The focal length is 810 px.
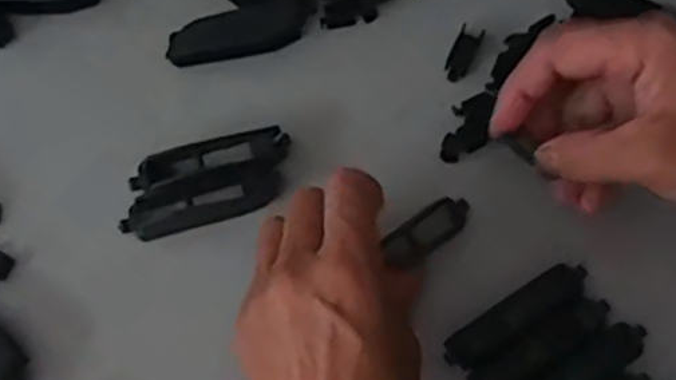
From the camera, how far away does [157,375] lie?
36.1 cm

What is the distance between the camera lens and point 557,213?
0.374m

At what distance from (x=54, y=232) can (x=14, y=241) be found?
0.061ft

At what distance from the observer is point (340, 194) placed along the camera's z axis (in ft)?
1.011

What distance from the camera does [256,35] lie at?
412 millimetres

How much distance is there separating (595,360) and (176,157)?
21.4 centimetres

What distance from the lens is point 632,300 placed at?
0.362 metres

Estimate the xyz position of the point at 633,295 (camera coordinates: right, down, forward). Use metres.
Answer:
(0.136, 0.048, 0.363)

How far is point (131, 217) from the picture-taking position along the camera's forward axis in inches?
15.08

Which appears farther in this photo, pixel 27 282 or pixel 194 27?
pixel 194 27

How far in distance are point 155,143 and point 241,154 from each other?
0.165 ft

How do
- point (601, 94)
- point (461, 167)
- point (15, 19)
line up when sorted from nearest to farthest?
point (601, 94)
point (461, 167)
point (15, 19)

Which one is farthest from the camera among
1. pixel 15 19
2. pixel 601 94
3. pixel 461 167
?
pixel 15 19

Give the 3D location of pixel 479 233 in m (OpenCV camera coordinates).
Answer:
(0.067, 0.021, 0.377)

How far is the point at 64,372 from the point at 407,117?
0.663 ft

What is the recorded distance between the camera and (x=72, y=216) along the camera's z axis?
0.394 m

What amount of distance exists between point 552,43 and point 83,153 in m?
0.230

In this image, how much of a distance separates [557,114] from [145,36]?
0.691 ft

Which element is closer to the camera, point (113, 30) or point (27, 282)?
point (27, 282)

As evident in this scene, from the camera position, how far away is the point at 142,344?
36.6 cm

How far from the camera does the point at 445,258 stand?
37.3 cm

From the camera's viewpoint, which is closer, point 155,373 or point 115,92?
point 155,373

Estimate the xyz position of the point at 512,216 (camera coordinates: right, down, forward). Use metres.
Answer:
(0.082, 0.012, 0.377)
